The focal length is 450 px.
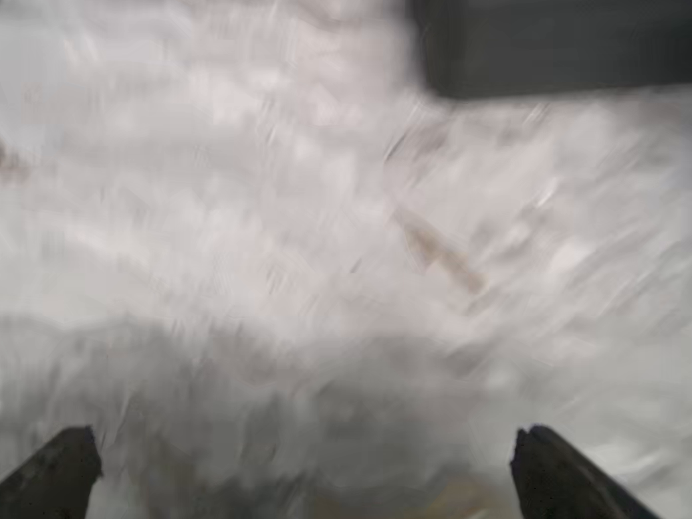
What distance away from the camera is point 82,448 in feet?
0.313

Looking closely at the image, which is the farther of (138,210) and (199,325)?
(138,210)

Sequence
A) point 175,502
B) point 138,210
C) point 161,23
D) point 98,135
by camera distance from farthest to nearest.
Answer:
point 161,23, point 98,135, point 138,210, point 175,502

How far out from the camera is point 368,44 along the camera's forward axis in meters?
0.234

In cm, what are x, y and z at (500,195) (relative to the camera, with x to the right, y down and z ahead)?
(6.1, -2.5, 18.3)

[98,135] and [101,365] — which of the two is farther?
[98,135]

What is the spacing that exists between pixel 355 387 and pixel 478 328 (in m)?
0.046

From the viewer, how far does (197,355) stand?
155mm

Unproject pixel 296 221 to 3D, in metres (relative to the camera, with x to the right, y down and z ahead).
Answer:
(-0.021, -0.015, 0.181)

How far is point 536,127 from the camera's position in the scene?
7.88 inches

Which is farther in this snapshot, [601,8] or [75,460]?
[601,8]

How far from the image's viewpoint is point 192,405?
147 millimetres

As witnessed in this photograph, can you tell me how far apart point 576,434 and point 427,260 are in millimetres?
66

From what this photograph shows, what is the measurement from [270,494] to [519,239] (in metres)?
0.118

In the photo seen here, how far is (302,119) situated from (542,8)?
107 millimetres

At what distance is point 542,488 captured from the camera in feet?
0.314

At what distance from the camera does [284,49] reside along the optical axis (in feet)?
0.774

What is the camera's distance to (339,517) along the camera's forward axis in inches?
5.23

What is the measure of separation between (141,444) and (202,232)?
7.5 cm

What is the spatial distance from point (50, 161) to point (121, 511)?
15.3 centimetres

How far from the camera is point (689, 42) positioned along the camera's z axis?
0.583 ft

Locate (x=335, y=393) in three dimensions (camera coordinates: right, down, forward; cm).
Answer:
(-0.4, 3.9, 14.8)

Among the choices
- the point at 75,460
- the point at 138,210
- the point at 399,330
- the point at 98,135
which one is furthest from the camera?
the point at 98,135
